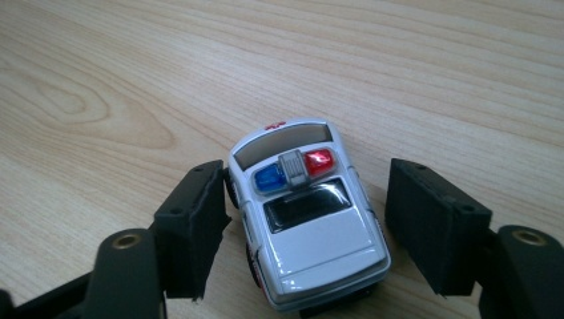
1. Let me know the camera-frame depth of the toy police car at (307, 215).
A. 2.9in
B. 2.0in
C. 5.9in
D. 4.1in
A. 2.9in
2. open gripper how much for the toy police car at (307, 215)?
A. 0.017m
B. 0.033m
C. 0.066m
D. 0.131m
B. 0.033m
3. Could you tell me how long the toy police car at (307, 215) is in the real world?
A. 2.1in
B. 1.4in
A. 2.1in
